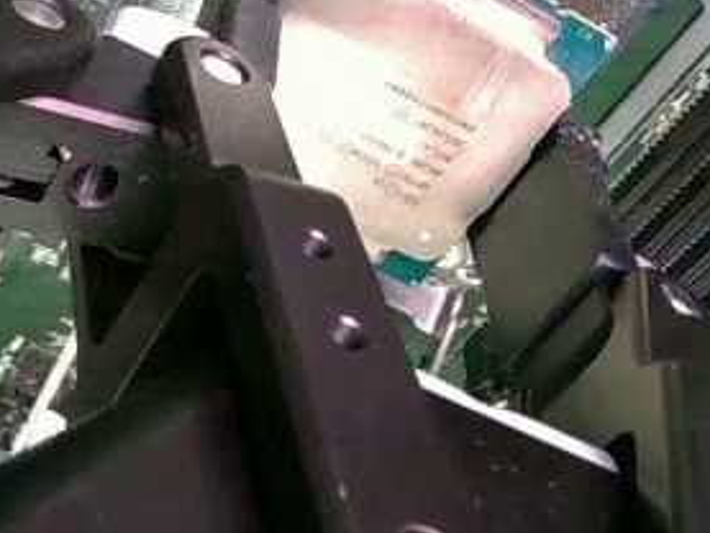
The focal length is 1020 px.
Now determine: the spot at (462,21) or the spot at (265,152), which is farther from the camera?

the spot at (462,21)

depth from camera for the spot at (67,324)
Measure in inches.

around 8.4 in

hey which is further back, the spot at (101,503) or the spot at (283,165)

the spot at (283,165)

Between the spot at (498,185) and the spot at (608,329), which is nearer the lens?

the spot at (608,329)

